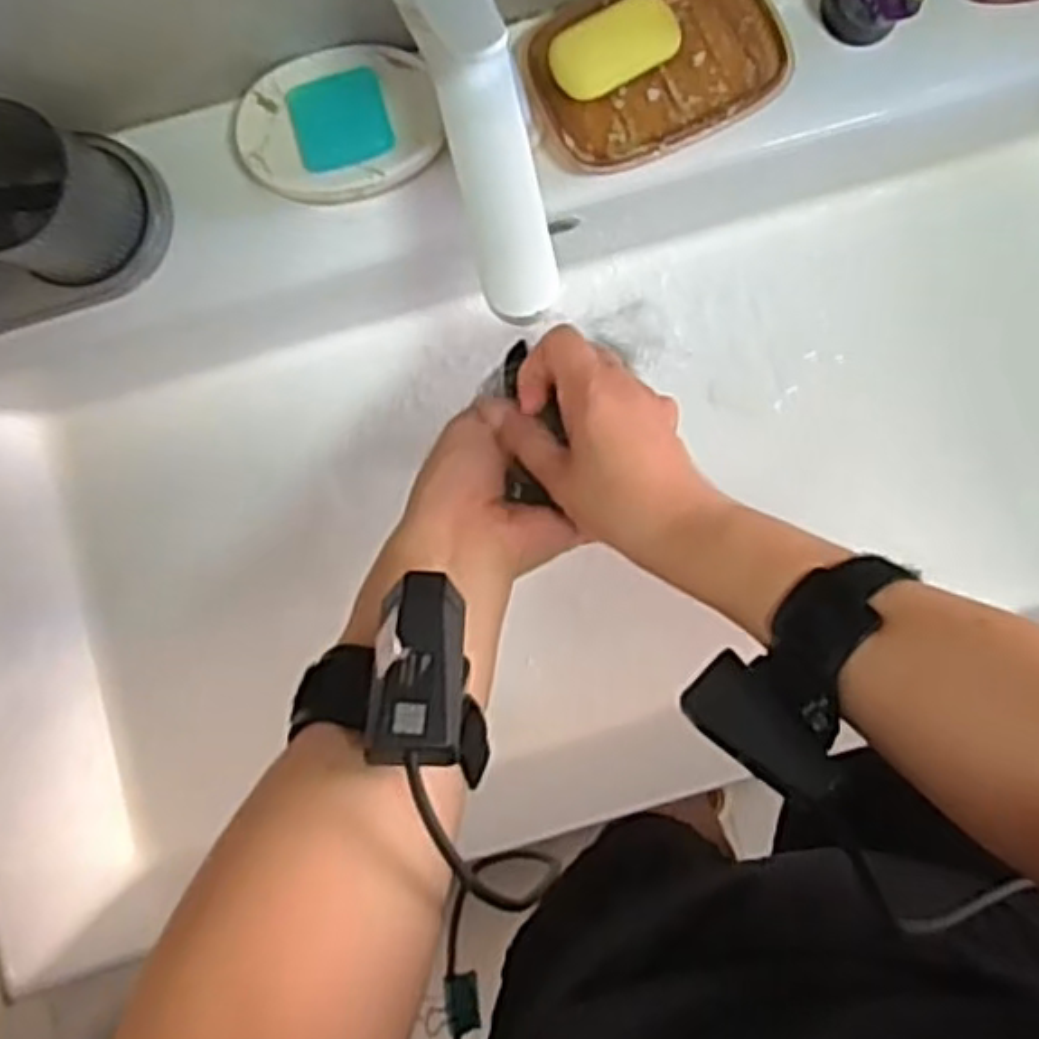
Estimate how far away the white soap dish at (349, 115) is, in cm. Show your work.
Endpoints: (230, 132), (443, 132)
Actual size ≈ 12.3 cm
Size in pixels = 443 − 230 = 213 px
Focal length ≈ 1050 px
Distance from the camera = focal length × actual size / size in pixels = 1050 × 12.3 / 213 = 60.6 cm
